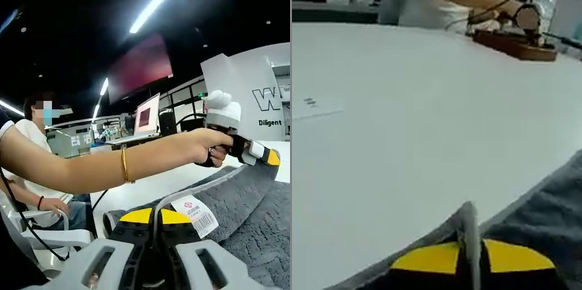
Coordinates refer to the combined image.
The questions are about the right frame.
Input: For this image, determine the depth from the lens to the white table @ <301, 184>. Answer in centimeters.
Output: I'd estimate 21.3 centimeters.
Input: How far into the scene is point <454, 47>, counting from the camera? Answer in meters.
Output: That's 0.885 meters.
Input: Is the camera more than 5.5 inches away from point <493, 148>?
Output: Yes
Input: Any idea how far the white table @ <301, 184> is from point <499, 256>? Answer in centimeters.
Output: ~17.5 centimeters
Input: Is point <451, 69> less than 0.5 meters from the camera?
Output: No
